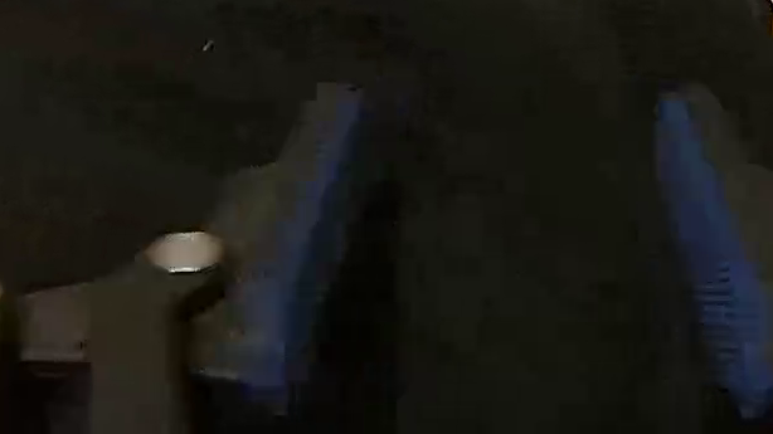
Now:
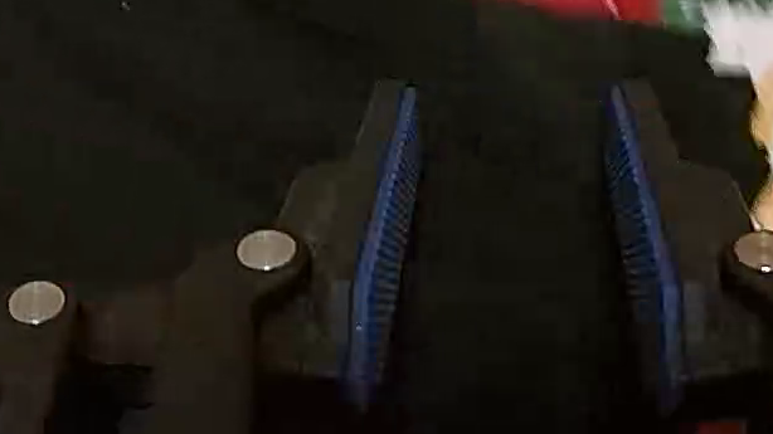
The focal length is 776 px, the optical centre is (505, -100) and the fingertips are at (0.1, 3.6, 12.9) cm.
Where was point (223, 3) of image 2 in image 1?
[273, 23]
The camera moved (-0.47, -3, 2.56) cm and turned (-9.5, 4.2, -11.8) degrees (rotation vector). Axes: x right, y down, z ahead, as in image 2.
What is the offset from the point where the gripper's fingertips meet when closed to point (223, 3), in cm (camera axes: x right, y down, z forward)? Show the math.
Same point in image 1: (273, 23)
Lens distortion: noticeable, but triangulation still works here
With the camera's turn undone = (273, 23) rotated by (9.5, -4.2, 11.8) degrees = (204, -161)
Shift in y = -161 - 3 = -164 px
Pixels from centre = -161 - (-100) = -61 px
Depth = (focal length * move down - pixels from centre * move ahead) / shift = (776 * (-3) - (-61) * 2.56) / (-164) = (-2328 - (-156.16)) / (-164) = -2171.84 / (-164) = 13.2 cm
Right of the camera: about -5.1 cm
Down from the camera: about 1.9 cm
From the fingertips = (right, down, depth) - fingertips = (-5.1, 1.9, 13.2) - (0.1, 3.6, 12.9) = (-5.2, -1.7, 0.3) cm
Between the fingers? no
